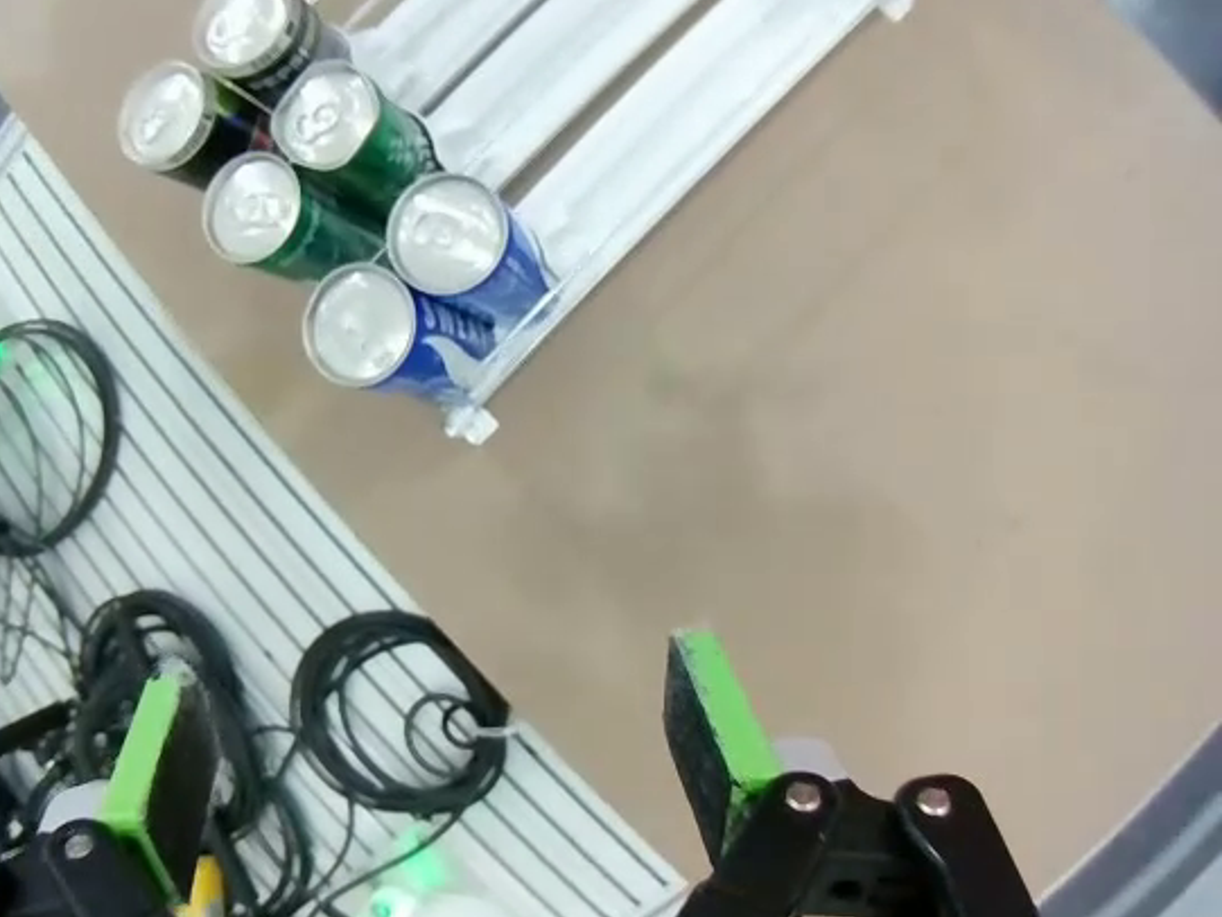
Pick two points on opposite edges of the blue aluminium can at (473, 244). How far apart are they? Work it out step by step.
Real size ≈ 4.7 cm
Opposite edges: (426, 292), (509, 209)
Size in pixels = √((509 − 426)² + (292 − 209)²) = 117 px
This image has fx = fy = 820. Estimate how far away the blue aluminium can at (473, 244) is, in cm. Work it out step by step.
Distance = focal length × real size ÷ size in pixels = 820 × 4.7 ÷ 117 = 32.9 cm
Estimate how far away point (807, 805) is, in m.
0.091
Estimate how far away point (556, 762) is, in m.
0.604
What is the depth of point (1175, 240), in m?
0.364
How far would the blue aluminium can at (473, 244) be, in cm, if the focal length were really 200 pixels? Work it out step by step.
Distance = focal length × real size ÷ size in pixels = 200 × 4.7 ÷ 117 = 8.0 cm
